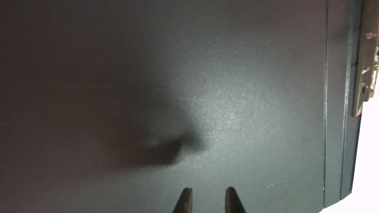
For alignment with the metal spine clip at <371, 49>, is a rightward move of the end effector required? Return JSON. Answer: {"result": true}
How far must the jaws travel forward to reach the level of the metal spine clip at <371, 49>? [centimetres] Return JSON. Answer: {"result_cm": 6.8}
